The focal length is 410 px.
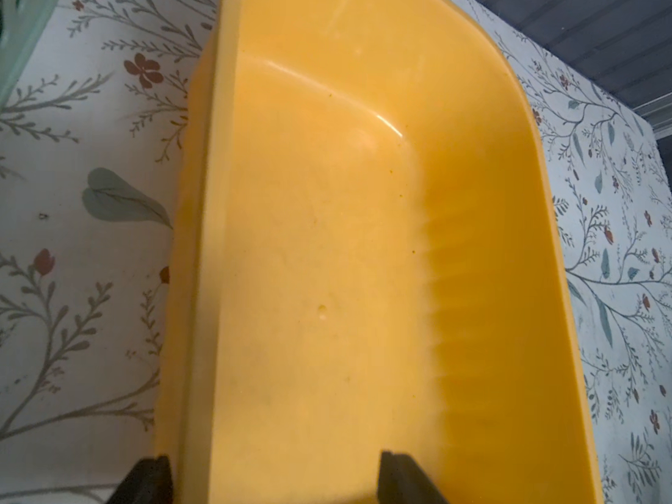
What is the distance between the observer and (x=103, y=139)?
0.454 feet

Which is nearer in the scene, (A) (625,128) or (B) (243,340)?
(B) (243,340)

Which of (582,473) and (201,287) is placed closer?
(201,287)

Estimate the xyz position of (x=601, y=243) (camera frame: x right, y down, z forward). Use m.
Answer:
(0.229, -0.008, 0.409)

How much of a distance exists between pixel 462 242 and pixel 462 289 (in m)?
0.023

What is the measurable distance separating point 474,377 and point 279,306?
0.104 meters

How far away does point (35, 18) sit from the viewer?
123 mm

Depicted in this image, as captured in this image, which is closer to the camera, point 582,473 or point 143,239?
point 143,239

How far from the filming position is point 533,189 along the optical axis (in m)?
0.207

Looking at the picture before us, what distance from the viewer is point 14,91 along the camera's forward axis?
0.399 feet

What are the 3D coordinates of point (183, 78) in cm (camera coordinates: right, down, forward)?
(-6.6, -7.0, 16.6)

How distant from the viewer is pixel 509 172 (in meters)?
0.216

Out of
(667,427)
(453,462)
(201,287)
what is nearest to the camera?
(201,287)

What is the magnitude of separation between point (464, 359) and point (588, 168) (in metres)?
0.301

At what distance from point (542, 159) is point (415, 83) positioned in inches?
2.70

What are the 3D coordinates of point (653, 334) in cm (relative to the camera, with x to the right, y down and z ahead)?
(28.5, 7.0, 43.4)

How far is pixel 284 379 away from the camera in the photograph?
6.48 inches

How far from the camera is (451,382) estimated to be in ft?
0.718

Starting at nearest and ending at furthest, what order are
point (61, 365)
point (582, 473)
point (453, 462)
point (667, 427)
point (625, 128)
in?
point (61, 365) → point (582, 473) → point (453, 462) → point (667, 427) → point (625, 128)

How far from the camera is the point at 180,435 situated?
0.262 ft

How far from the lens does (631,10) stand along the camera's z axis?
45.2 centimetres

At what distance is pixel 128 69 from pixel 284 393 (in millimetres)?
136

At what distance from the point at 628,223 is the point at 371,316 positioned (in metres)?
0.377
